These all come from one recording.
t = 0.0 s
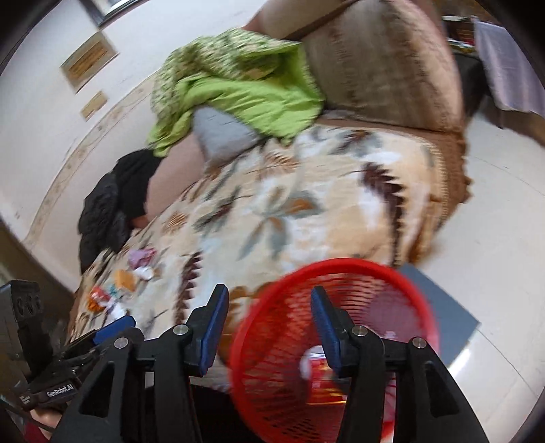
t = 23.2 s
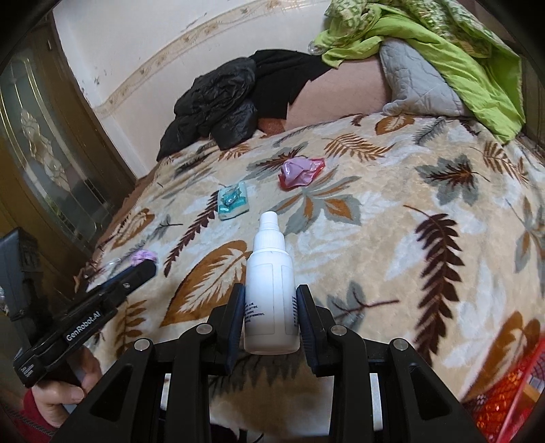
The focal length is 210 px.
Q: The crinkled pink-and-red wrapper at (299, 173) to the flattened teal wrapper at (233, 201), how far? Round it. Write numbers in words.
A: Twelve centimetres.
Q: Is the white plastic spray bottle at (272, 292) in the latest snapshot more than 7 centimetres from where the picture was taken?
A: Yes.
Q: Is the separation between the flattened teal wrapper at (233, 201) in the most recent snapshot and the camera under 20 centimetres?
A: No.
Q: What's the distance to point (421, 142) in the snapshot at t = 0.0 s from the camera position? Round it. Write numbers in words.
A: Twenty-nine centimetres.
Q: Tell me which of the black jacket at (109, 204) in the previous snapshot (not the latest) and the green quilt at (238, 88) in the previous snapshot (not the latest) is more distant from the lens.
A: The black jacket.
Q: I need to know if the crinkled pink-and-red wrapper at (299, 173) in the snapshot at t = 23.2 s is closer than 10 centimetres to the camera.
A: No.
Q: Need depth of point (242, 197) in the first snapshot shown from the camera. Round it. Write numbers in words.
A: Forty-seven centimetres.
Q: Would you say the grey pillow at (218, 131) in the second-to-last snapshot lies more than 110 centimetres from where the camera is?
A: No.
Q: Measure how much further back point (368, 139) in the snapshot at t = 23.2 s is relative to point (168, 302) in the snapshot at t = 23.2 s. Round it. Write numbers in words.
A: Thirteen centimetres.
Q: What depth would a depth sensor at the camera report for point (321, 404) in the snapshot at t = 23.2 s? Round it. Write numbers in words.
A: Thirteen centimetres.
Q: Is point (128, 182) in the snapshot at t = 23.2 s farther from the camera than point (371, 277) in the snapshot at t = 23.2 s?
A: Yes.
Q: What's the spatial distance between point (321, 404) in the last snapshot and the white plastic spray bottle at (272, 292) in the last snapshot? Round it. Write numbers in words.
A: Twelve centimetres.
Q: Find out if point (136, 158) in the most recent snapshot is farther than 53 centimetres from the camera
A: Yes.
